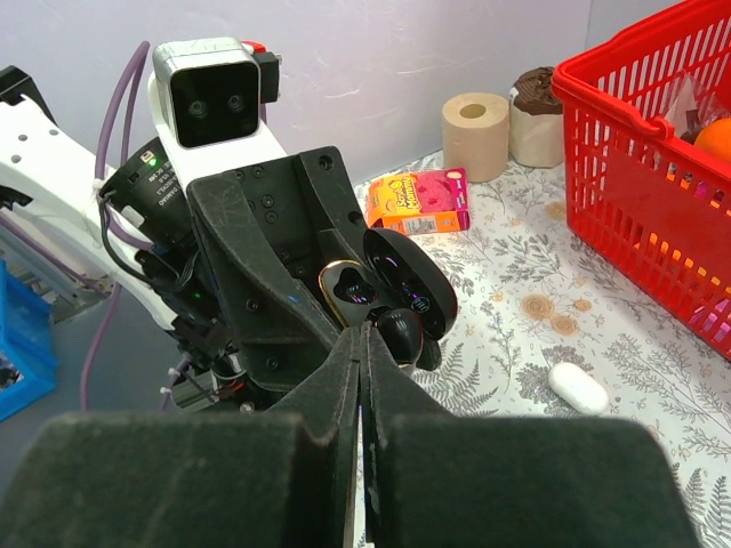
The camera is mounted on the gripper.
Tell me how far into the scene pixel 18,280 sits, measured from the camera.
[A] 75.1 cm [B] 36.6 cm
[A]
checking depth order, pixel 696,123 or pixel 97,254 nearer the camera?
[A] pixel 696,123 [B] pixel 97,254
[B]
What depth would a depth sensor at the camera report for pixel 618,277?
[A] 58.3 cm [B] 107.2 cm
[A]
Is pixel 280,123 more distant from the camera than 30 cm?
[A] Yes [B] No
[A]
Kindly provide the distance between pixel 97,254 and pixel 696,123.
[A] 75.8 cm [B] 164.2 cm
[A]
Which one is more in the foreground, pixel 589,255 or pixel 134,491?
[A] pixel 134,491 [B] pixel 589,255
[A]
